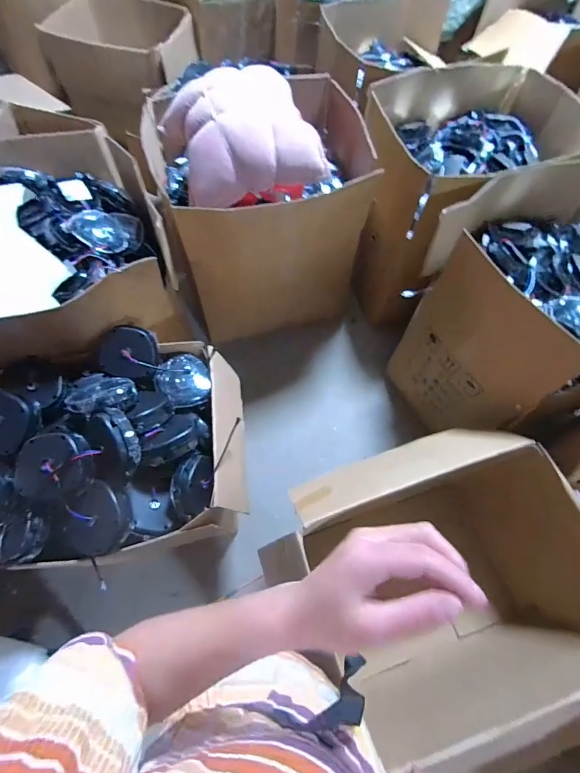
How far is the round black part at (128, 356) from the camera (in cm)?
96.3
